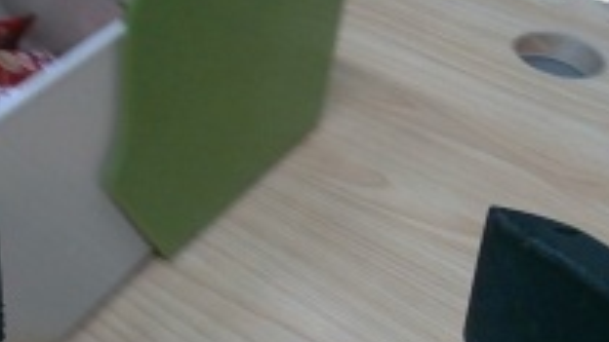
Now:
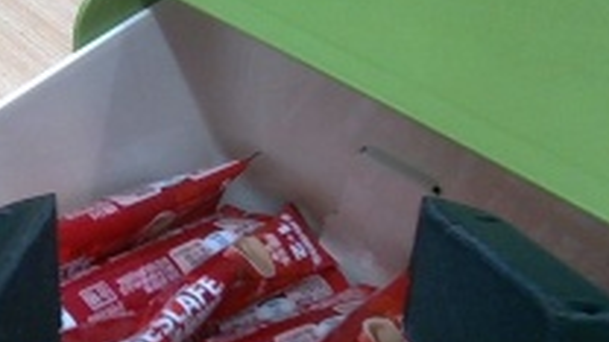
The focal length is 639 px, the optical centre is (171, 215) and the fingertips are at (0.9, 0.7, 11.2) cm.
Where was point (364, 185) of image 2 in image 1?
[85, 15]
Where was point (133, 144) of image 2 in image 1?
out of view
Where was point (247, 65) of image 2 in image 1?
out of view
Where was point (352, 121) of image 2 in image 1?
out of view
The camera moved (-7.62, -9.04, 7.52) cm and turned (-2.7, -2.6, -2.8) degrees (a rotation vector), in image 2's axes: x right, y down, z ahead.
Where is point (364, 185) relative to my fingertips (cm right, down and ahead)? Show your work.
In image 1: (85, 15)
Lens distortion: small
Without the rotation = (85, 15) rotated by (2.7, 2.6, 2.8) degrees = (124, -21)
Disparity in x = 124 − 364 = -240 px
Pixels from centre = 124 − 171 = -47 px
Depth = (focal length × move right − pixels from centre × move ahead) / disparity = (639 × (-7.62) − (-47) × 7.52) / (-240) = (-4869.18 − (-353.44)) / (-240) = -4515.74 / (-240) = 18.8 cm
Right of the camera = (x − centre x) × depth / focal length = (364 − 171) × 18.8 / 639 = 5.7 cm
Down from the camera = (y − centre y) × depth / focal length = (185 − 215) × 18.8 / 639 = -0.9 cm
From the fingertips = (right, down, depth) − fingertips = (5.7, -0.9, 18.8) − (0.9, 0.7, 11.2) = (4.8, -1.6, 7.6) cm
Would closing now pinch that exact spot? no
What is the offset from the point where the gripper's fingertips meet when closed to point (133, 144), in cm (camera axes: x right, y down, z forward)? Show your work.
In image 1: out of view, so can't triangulate
Estimated depth ≈ 19.1 cm
Right of the camera = (x − centre x) × depth / focal length = (133 − 171) × 19.1 / 639 = -1.1 cm
Down from the camera = (y − centre y) × depth / focal length = (144 − 215) × 19.1 / 639 = -2.1 cm
From the fingertips = (right, down, depth) − fingertips = (-1.1, -2.1, 19.1) − (0.9, 0.7, 11.2) = (-2.0, -2.8, 7.9) cm
Would closing now pinch that exact spot? no
